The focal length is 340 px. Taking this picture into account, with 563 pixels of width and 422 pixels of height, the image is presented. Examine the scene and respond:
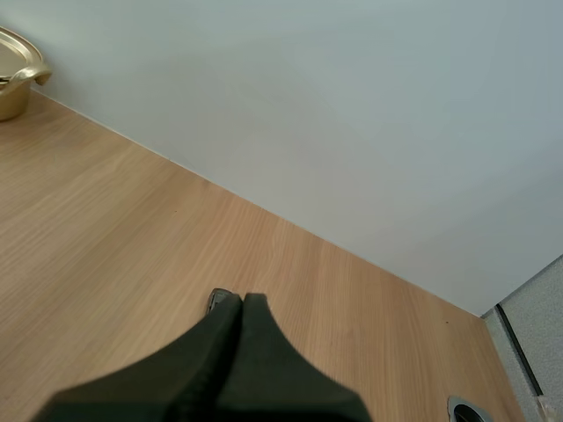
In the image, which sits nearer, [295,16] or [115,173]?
[295,16]

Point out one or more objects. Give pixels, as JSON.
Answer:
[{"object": "car", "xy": [219, 300]}]

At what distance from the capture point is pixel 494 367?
0.521m

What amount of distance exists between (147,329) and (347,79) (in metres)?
0.372

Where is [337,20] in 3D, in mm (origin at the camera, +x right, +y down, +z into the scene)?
(64, -230, 401)

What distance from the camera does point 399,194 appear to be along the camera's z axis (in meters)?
0.508

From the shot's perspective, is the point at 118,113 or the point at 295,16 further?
the point at 118,113

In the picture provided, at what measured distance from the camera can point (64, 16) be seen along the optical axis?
0.459 meters

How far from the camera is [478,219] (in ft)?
1.664

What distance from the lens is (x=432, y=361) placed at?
18.60 inches

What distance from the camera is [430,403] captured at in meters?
0.418

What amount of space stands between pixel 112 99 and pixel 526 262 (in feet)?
2.268

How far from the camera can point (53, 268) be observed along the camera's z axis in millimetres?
335

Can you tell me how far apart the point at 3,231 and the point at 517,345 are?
70.9 centimetres

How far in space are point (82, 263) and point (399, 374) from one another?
0.396 meters

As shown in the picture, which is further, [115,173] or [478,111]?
[115,173]

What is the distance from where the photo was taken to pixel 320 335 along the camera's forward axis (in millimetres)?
422

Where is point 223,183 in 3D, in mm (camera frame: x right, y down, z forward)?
(-99, -51, 555)
